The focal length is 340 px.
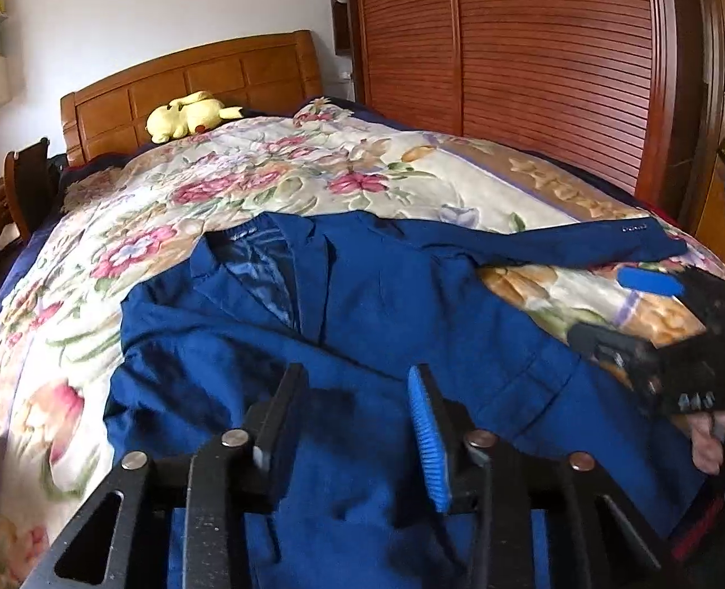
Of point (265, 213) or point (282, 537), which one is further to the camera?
point (265, 213)

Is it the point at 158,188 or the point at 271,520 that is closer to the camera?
the point at 271,520

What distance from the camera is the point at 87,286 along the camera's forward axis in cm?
48.6

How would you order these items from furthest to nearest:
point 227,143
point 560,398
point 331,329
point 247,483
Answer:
point 227,143 > point 331,329 > point 560,398 > point 247,483

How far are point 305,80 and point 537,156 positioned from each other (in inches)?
53.15

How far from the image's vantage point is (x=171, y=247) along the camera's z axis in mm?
561

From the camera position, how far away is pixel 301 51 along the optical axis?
144.2 centimetres

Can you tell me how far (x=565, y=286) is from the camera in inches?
15.71

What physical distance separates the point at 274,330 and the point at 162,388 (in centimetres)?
13.5

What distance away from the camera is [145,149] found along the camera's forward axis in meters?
1.177

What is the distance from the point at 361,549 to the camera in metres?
0.178

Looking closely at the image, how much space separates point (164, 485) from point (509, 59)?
1038 millimetres

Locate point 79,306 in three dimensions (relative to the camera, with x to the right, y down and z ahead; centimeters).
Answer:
(-48.3, 2.3, 43.9)

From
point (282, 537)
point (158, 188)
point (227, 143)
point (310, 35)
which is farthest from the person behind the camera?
point (310, 35)

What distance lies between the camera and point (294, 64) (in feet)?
4.785

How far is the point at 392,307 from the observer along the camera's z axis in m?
0.379

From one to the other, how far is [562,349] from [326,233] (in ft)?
1.180

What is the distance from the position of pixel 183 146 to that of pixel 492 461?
58.37 inches

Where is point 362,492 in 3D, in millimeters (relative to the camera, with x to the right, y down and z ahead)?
(0, 140, 215)

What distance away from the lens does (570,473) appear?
0.196 feet

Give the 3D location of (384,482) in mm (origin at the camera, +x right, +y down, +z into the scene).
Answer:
(16, 134, 219)

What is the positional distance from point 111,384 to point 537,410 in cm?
41.6

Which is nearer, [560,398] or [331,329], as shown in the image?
[560,398]
